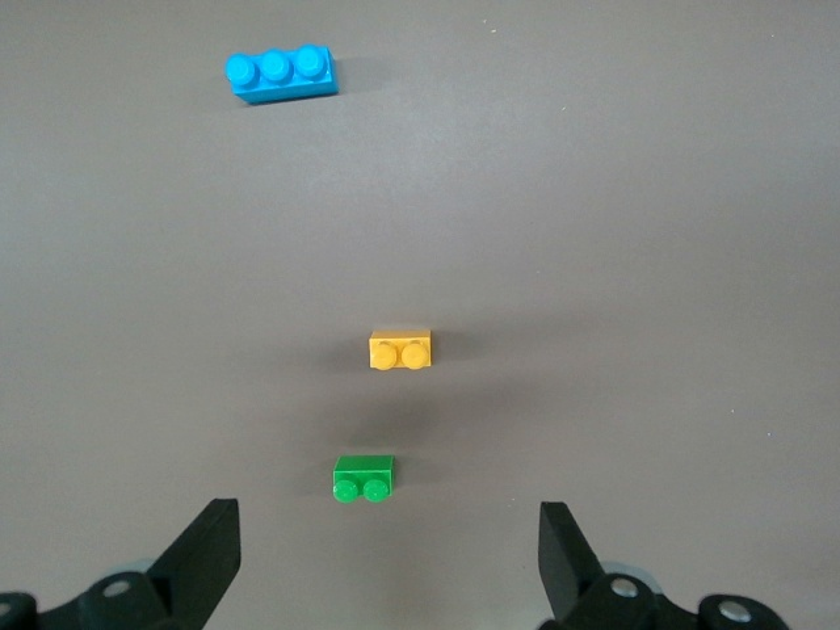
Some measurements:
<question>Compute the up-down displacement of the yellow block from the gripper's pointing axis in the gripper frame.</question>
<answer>4 mm up.</answer>
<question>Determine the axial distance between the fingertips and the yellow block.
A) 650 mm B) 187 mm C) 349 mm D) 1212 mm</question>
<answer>C)</answer>
